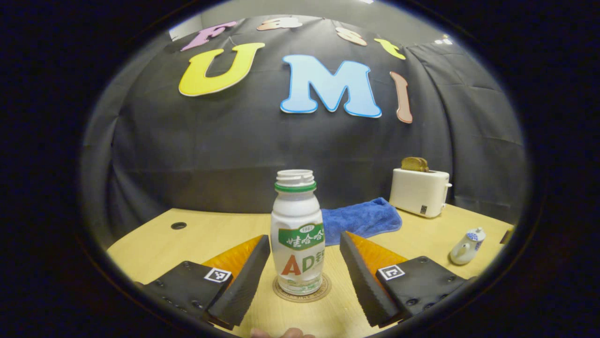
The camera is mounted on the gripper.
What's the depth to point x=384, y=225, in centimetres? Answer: 34.2 centimetres
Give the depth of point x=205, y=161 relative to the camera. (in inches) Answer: 15.8 inches
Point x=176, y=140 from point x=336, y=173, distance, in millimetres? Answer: 568 millimetres
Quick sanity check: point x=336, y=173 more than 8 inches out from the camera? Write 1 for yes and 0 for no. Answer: 1
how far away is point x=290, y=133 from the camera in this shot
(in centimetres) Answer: 43.4 centimetres
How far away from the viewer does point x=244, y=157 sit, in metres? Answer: 0.421 metres
